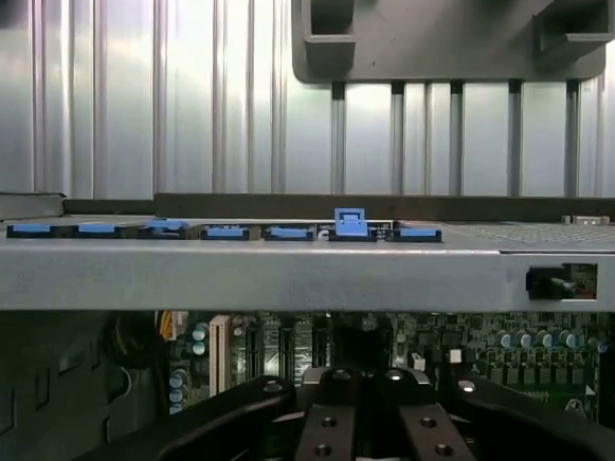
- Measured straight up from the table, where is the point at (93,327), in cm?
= 8.5
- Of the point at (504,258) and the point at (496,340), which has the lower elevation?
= point at (496,340)
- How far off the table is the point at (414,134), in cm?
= 0.0
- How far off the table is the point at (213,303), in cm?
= 16.9
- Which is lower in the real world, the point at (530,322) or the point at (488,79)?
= point at (488,79)
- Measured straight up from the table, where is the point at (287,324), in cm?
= 1.9
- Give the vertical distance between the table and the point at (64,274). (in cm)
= 16.9
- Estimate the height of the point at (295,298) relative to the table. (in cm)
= 16.9
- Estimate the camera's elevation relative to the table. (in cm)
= 27.9
